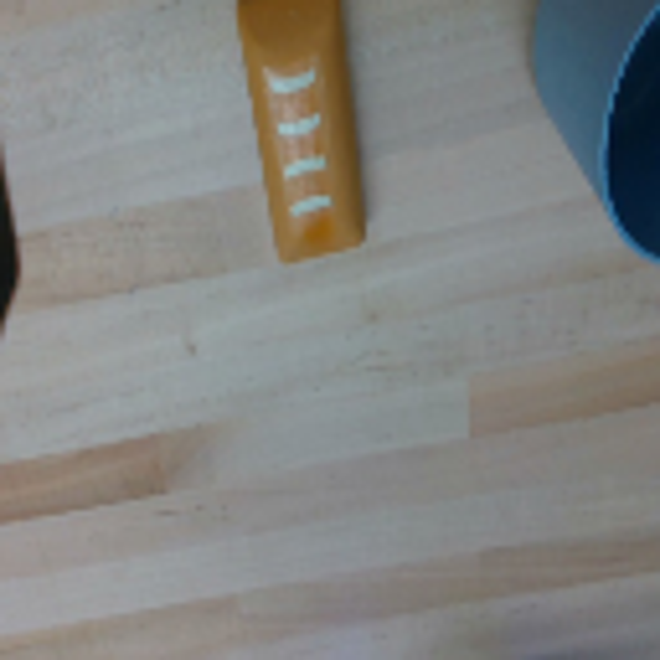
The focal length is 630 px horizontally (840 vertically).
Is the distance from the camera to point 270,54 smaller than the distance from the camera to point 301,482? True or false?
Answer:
true
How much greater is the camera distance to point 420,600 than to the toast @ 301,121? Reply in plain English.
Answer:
Point 420,600 sits 14.9 centimeters further back.
